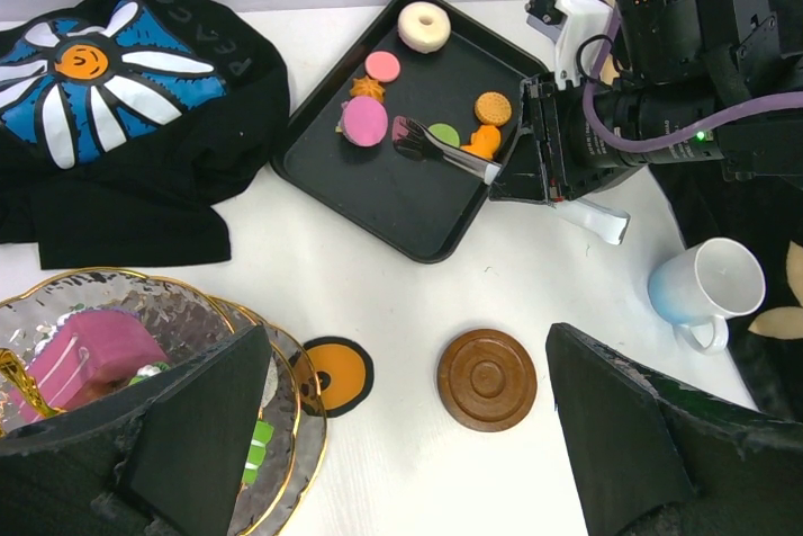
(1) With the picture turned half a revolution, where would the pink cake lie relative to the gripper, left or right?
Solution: right
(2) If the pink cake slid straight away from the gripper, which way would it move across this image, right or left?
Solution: left
